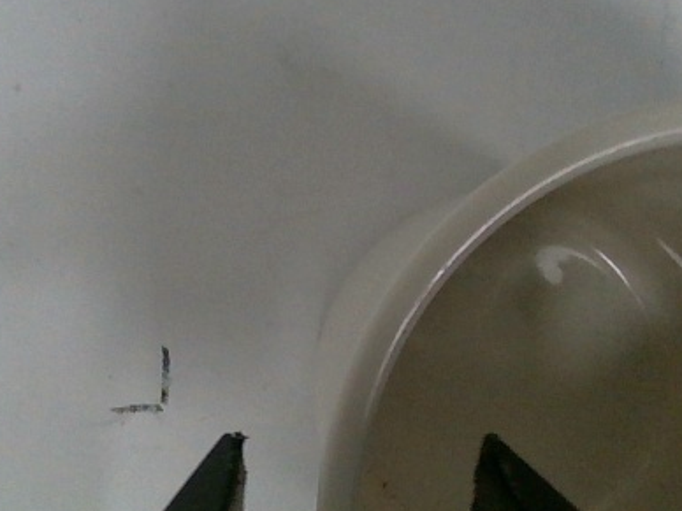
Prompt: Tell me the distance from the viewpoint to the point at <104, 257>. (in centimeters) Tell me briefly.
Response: The point at <104, 257> appears at a camera distance of 15.0 cm.

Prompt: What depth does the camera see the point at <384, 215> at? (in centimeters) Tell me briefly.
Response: Measured from the camera, the point at <384, 215> is 15.6 cm away.

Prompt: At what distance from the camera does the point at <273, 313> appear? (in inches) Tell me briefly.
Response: The point at <273, 313> has a depth from the camera of 6.1 in.

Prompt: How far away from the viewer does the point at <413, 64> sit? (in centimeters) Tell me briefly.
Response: Along the camera's viewing axis, the point at <413, 64> is 15.7 cm out.

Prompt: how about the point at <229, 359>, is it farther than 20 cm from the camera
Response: Nope

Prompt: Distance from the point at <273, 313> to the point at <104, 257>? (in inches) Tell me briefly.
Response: The point at <104, 257> and the point at <273, 313> sit about 1.5 in from each other.

